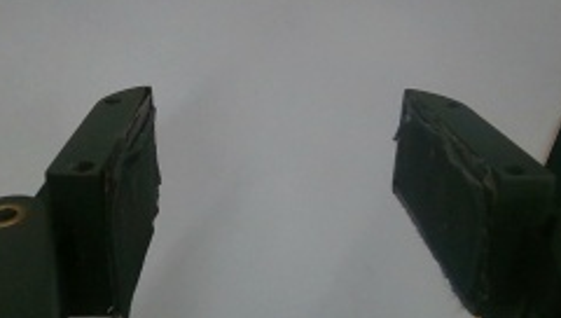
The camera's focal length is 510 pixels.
Operator: Does the spot at column 517, row 309 fall at a range of less than 10 cm from the camera? Yes or no?
Robot: yes
Operator: Compute the depth of the spot at column 552, row 87 in camera coordinates.
Robot: 24.4 cm
Operator: I need the actual distance from the spot at column 522, row 120 to the spot at column 517, row 309, not the on-screen one.
Robot: 16.8 cm
Operator: Tell me whether the spot at column 267, row 5 is closer to the camera than the spot at column 452, row 141. Yes or no?
Robot: no
Operator: What's the distance from my viewpoint to the spot at column 522, row 120?
Robot: 23.0 cm
Operator: What depth does the camera see the spot at column 520, row 61 at?
Robot: 24.4 cm
